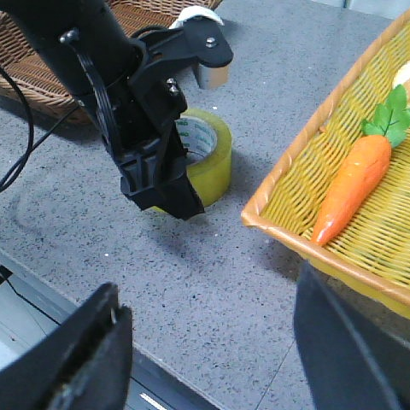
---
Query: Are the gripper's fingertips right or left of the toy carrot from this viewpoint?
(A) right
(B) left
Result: (B) left
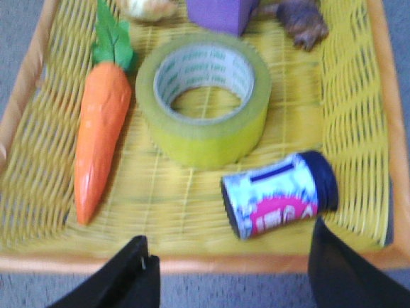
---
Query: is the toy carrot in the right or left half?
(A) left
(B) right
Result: (A) left
